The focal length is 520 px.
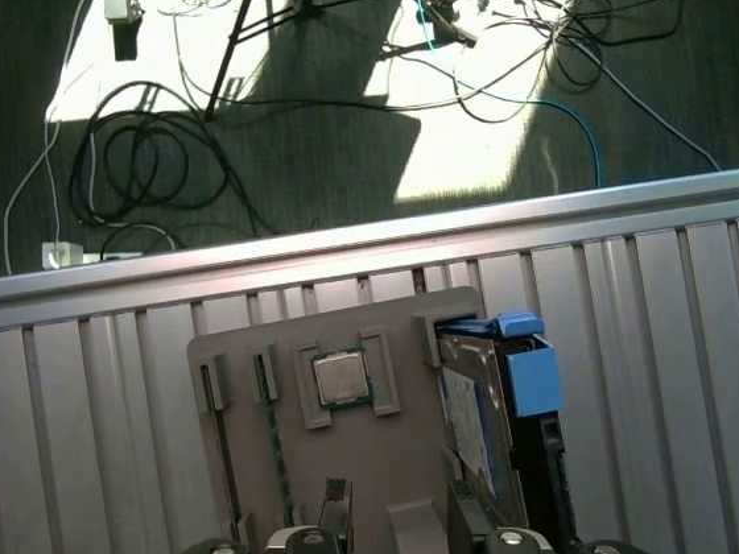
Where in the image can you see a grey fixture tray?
(343, 470)

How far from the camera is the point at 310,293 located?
37.7 cm

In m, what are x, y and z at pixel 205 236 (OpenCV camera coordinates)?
(-0.379, -0.092, 1.206)

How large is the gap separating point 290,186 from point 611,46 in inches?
33.09

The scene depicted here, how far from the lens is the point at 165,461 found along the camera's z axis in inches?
14.21

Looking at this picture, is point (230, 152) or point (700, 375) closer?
point (700, 375)

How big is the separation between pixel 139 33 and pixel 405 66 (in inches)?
24.83

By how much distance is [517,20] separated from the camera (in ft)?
4.15

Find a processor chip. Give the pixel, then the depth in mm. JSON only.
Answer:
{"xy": [339, 377], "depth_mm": 350}

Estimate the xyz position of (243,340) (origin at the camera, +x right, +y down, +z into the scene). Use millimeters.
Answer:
(-88, 45, 361)

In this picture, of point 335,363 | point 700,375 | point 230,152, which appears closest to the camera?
point 335,363

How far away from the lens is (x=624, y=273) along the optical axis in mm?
384

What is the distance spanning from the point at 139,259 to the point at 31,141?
1.10 meters

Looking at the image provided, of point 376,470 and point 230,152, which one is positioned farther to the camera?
point 230,152

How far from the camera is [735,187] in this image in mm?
390

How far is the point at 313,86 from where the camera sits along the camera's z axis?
124.3cm

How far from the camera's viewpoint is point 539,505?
0.21 metres

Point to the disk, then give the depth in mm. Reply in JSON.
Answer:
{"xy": [477, 412], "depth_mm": 262}

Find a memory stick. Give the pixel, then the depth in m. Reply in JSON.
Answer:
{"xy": [279, 464], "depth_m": 0.344}

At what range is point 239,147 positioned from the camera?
4.025 feet

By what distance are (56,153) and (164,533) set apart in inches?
45.05
